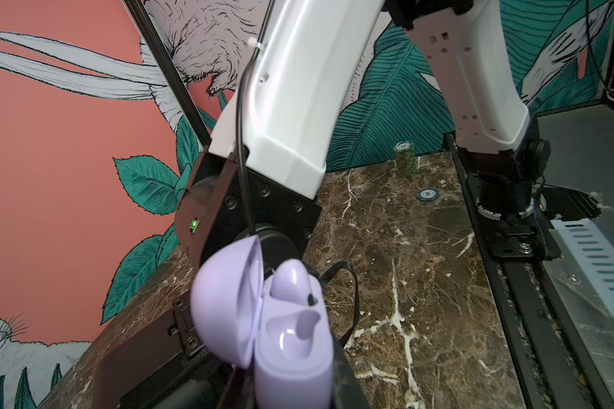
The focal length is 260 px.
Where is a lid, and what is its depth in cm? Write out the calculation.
Pixel: (225, 305)
Edges: (190, 294), (260, 303)
Span in the image = √((260 − 190)² + (303 − 294)²) = 71 px
Actual span ≈ 1.9 cm
Depth = focal length × actual span ÷ span in the image = 260 × 1.9 ÷ 71 = 7.0 cm
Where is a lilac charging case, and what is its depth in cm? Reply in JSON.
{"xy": [289, 356], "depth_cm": 6.1}
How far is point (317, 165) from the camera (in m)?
0.135
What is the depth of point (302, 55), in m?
0.126
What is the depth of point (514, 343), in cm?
27.5
